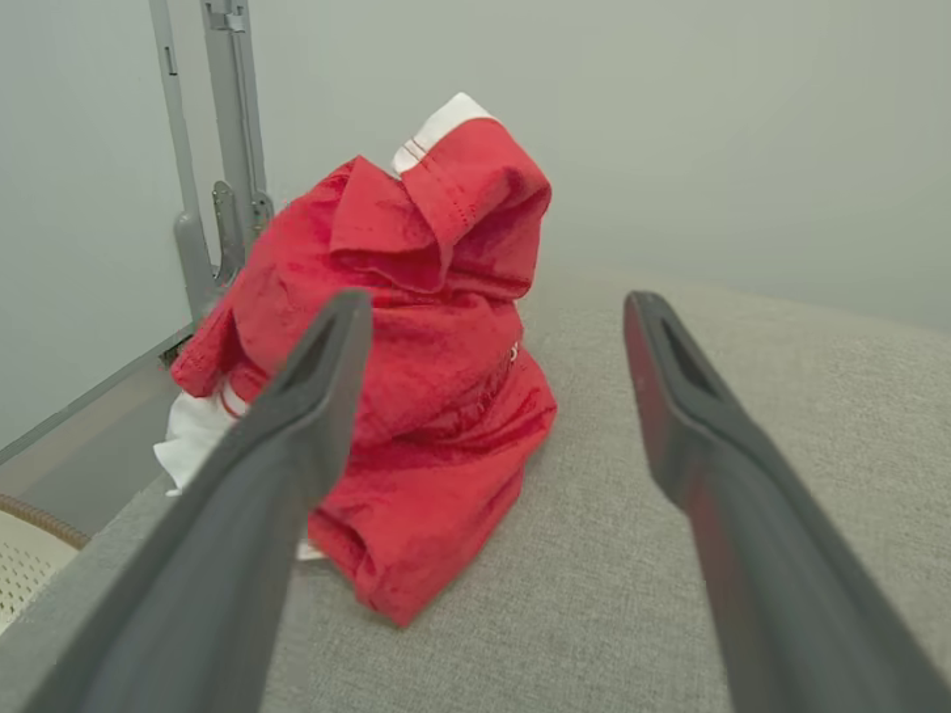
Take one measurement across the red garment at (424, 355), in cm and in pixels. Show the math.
Actual size ≈ 15.6 cm
Edge pixels: (295, 201), (522, 471)
Size in pixels = sqrt((522 - 295)^2 + (471 - 201)^2) = 353 px
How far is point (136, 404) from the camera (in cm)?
86.7
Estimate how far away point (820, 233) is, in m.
0.726
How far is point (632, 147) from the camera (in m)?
0.758
